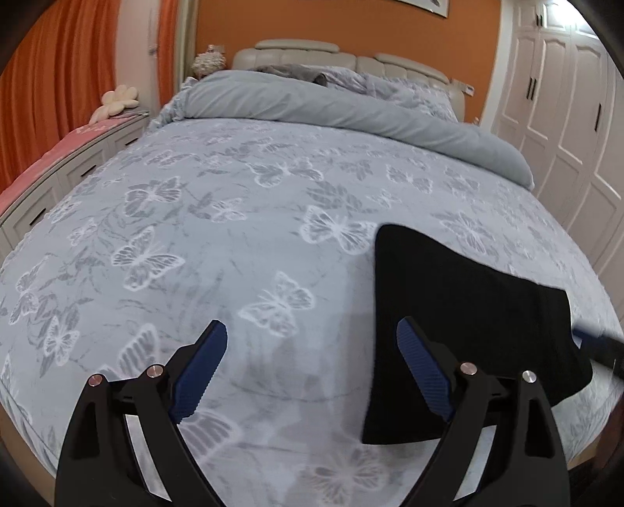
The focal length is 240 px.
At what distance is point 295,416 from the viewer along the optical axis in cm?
16.1

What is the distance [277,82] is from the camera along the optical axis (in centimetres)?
86.6

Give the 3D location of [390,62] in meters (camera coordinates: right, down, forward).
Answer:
(0.600, -1.439, 1.317)

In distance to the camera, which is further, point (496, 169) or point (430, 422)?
point (496, 169)

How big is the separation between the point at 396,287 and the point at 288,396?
0.157 meters

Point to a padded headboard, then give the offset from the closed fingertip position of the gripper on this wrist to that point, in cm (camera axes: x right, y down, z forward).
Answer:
[312, 51], offset (1.1, -152.2, 117.8)

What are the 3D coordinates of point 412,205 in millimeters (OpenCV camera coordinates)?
(196, -93, 431)

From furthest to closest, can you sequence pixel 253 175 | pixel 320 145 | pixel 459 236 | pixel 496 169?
pixel 496 169 > pixel 320 145 > pixel 253 175 > pixel 459 236

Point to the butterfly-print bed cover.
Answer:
[233, 242]

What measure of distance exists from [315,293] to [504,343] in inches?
9.47

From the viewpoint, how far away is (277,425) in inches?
6.07

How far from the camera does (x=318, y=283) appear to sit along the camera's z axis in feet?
0.882

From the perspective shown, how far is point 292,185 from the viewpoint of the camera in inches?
16.96

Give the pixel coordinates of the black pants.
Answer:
(468, 312)

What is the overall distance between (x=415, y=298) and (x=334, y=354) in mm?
109

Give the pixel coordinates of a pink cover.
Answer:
(61, 149)

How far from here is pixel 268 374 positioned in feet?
0.613

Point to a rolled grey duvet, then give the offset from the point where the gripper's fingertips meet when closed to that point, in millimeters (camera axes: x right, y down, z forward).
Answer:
[351,113], offset (155, -568, 670)

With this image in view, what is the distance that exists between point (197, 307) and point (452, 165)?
88.6 centimetres

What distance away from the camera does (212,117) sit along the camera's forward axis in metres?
0.842

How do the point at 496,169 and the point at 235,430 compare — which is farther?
the point at 496,169

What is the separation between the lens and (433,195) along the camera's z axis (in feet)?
1.587
